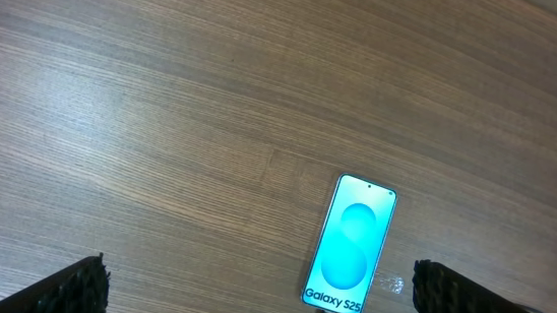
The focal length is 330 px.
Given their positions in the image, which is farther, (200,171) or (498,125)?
(498,125)

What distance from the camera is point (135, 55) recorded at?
13.44 inches

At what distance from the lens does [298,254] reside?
35.7 cm

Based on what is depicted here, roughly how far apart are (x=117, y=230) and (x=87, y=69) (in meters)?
0.168

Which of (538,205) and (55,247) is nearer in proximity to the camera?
(55,247)

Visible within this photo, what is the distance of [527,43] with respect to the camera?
16.75 inches

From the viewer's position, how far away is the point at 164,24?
34.9cm

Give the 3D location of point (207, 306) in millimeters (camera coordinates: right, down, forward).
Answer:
(-74, 156, 337)

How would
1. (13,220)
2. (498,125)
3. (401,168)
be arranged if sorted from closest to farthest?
(13,220) < (401,168) < (498,125)

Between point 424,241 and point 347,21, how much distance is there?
0.884 feet

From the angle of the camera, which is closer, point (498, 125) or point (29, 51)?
point (29, 51)

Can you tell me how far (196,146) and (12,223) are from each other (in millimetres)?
193

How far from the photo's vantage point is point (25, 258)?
0.310m

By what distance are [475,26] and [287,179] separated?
303mm

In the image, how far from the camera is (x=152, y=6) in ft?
1.142

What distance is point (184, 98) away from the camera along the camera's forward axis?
1.139ft

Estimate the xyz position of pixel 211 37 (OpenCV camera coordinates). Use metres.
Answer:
(-0.073, -0.130, 0.357)

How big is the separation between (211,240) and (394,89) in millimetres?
268

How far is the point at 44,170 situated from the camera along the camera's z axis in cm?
31.8

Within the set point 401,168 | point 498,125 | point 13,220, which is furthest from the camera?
point 498,125

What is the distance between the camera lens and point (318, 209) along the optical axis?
365 millimetres

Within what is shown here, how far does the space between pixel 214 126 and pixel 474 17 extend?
0.346 metres

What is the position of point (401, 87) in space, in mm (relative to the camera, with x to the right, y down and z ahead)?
(144, -80, 392)
